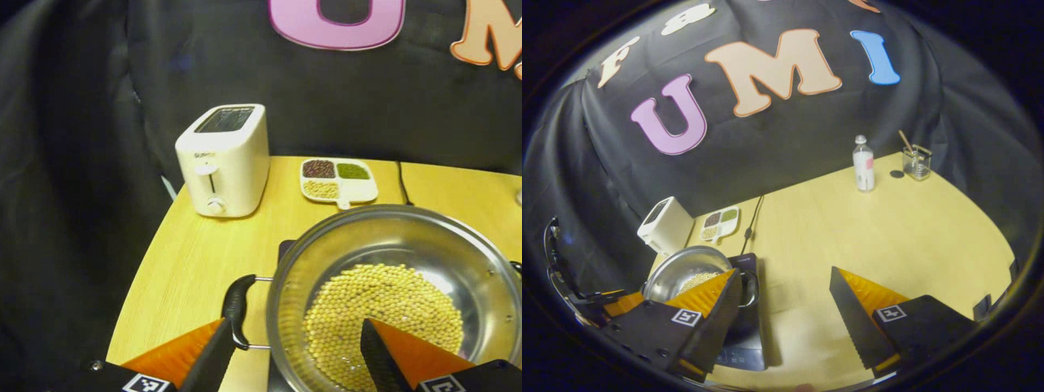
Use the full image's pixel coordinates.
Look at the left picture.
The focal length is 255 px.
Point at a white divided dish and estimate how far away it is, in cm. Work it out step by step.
Pixel: (340, 182)
Opposite edges: (300, 183), (375, 183)
Apparent size = 375 - 300 = 75 px
True size ≈ 15.7 cm
Depth = focal length * true size / apparent size = 255 * 15.7 / 75 = 53.4 cm
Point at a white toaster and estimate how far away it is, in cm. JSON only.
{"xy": [224, 159], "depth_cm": 35.7}
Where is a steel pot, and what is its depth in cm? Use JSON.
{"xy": [397, 307], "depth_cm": 25.7}
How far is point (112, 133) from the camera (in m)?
0.458
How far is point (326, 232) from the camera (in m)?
0.266
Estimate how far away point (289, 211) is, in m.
0.461
